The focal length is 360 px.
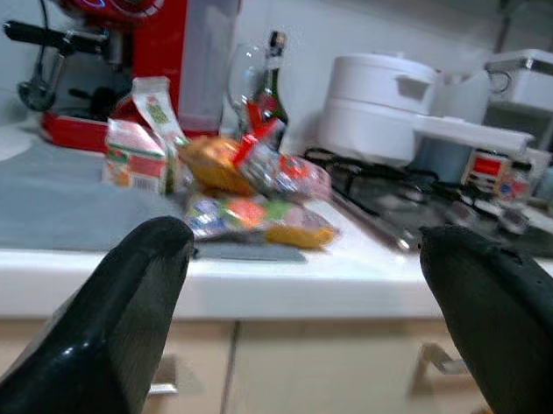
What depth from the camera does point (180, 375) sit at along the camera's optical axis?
274 millimetres

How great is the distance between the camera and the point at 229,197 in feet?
0.95

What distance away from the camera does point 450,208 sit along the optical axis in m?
0.39

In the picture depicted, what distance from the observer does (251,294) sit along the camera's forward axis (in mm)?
247

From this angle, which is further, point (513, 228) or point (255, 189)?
point (513, 228)

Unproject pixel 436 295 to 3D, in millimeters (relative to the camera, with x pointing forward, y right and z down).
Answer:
(95, 43, 24)

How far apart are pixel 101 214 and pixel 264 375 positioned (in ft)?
0.62

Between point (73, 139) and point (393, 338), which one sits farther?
point (73, 139)

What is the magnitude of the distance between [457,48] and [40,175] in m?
0.91

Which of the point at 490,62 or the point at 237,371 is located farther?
the point at 490,62

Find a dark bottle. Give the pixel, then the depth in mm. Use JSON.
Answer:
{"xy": [272, 80], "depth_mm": 673}

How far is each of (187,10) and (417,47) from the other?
1.902ft

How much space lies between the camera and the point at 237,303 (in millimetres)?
247

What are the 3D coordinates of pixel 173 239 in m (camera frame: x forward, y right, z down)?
(0.087, -0.025, 0.008)

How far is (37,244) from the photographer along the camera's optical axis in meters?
0.22

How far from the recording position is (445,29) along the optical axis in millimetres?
825

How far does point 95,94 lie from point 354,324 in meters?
0.62

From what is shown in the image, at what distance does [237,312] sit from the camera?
250 millimetres

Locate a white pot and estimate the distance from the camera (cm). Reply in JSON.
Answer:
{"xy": [387, 101], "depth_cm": 57.2}
